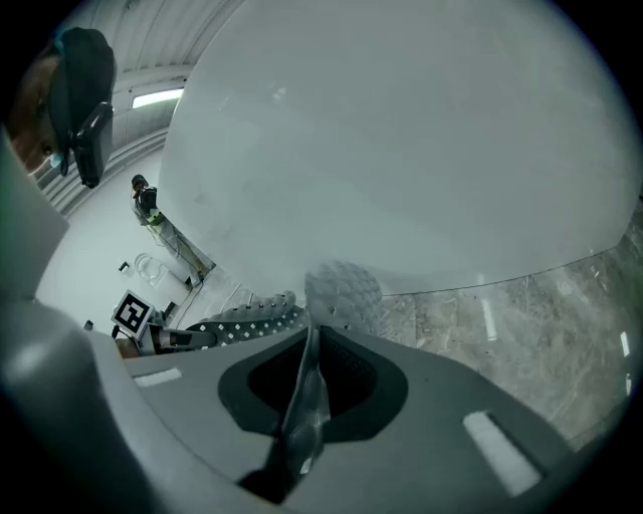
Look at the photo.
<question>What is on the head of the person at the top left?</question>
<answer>a dark cap</answer>
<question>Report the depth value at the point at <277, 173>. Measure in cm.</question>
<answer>Maybe 20.4cm.</answer>
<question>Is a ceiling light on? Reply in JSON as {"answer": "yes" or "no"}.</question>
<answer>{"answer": "yes"}</answer>
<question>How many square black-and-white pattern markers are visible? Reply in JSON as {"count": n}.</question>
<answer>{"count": 1}</answer>
